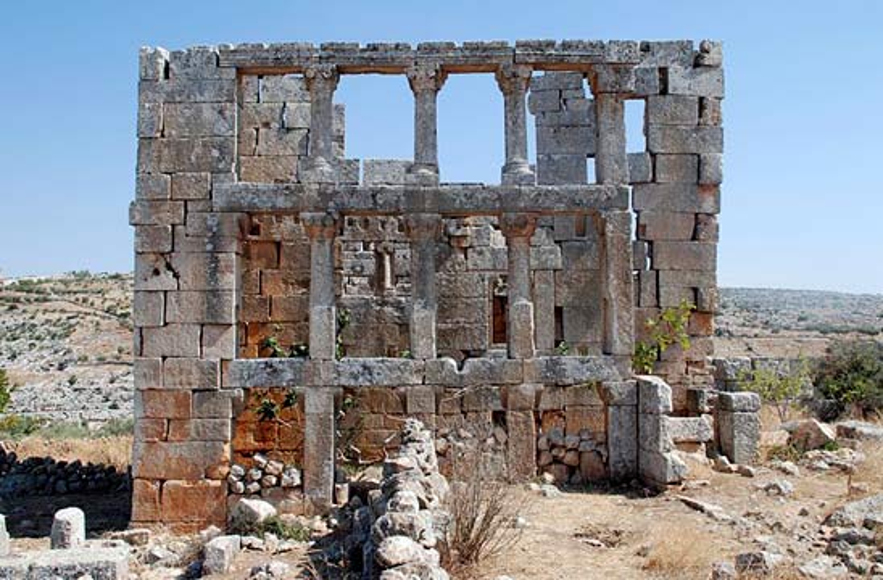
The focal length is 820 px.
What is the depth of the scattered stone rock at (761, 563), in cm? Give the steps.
Edges: (734, 561), (782, 561)
Actual size ≈ 37.7 cm
Size in the image = 782 - 734 = 48 px
Distance = focal length × actual size / size in the image = 820 × 37.7 / 48 = 644.0 cm
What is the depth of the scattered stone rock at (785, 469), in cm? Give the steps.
Edges: (773, 465), (800, 470)
Actual size ≈ 34.4 cm
Size in the image = √((800 - 773)² + (470 - 465)²) = 27 px
Distance = focal length × actual size / size in the image = 820 × 34.4 / 27 = 1044.7 cm
